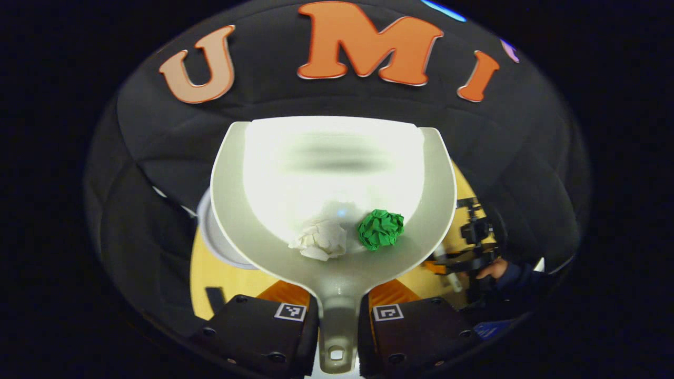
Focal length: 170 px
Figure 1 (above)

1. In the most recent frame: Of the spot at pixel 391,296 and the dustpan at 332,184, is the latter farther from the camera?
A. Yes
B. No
A
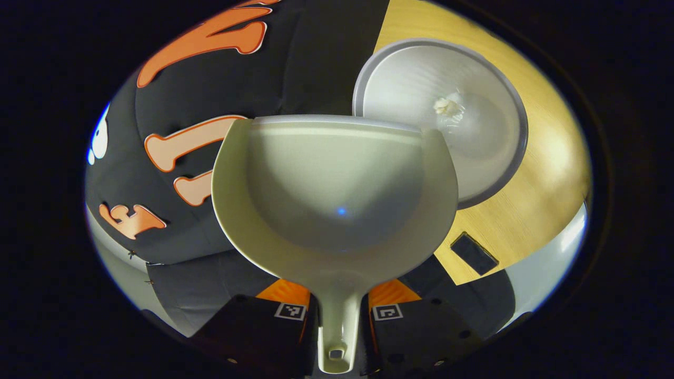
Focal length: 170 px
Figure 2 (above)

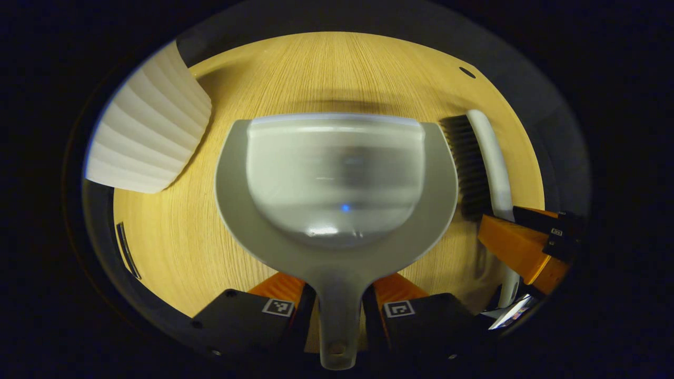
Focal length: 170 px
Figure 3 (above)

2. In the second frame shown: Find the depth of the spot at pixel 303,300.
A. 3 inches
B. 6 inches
A
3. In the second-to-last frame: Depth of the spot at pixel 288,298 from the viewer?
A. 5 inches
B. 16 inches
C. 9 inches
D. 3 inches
D
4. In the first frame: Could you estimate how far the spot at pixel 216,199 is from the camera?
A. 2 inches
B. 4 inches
B
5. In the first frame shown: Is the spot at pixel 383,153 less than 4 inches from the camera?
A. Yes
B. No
B
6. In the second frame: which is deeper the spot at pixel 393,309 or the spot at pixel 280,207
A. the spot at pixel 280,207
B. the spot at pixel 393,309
A
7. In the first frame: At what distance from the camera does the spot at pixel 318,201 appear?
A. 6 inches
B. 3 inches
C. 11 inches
A
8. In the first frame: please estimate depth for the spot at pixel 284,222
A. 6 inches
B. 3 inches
A
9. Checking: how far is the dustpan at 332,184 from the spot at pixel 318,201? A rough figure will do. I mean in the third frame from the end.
1 inch
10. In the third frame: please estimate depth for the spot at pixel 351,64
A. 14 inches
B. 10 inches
B
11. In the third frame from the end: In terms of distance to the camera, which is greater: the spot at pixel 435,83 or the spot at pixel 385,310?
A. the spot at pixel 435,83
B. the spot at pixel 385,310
A
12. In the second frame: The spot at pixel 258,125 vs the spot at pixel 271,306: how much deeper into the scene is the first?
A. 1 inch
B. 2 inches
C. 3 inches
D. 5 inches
C
